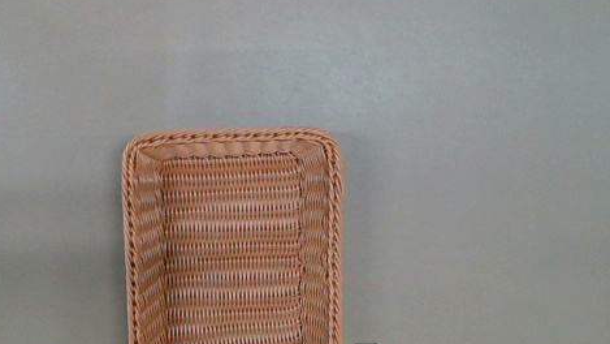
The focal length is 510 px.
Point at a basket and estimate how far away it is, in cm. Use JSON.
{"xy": [232, 211], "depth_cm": 62.2}
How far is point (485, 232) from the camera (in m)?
0.633
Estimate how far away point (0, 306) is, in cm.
63.2
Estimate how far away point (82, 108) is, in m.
0.613
